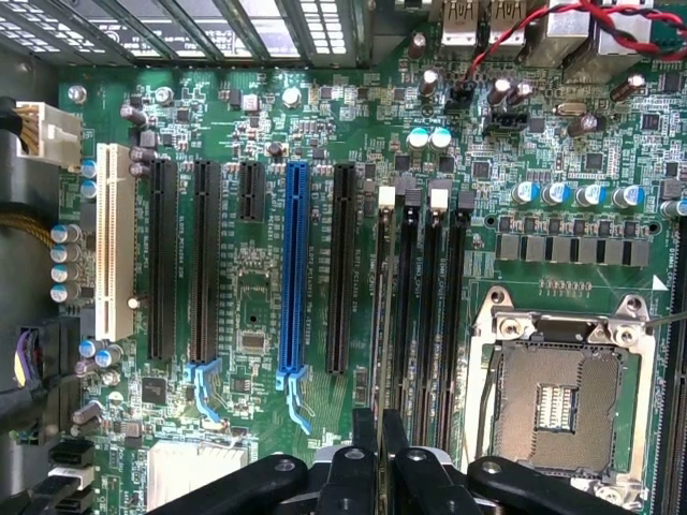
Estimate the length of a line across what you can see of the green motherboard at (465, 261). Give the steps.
True size ≈ 22.0 cm
Edge pixels: (174, 285), (676, 245)
Size in the image = √((676 − 174)² + (285 − 245)²) = 504 px
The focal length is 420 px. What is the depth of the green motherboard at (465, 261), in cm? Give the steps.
Distance from the camera = focal length × true size / size in the image = 420 × 22.0 / 504 = 18.3 cm
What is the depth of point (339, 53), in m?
0.17
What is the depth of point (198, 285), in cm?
18.6
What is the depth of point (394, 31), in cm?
17.7
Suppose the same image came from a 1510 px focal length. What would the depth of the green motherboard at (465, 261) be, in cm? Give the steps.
Distance from the camera = focal length × true size / size in the image = 1510 × 22.0 / 504 = 65.9 cm
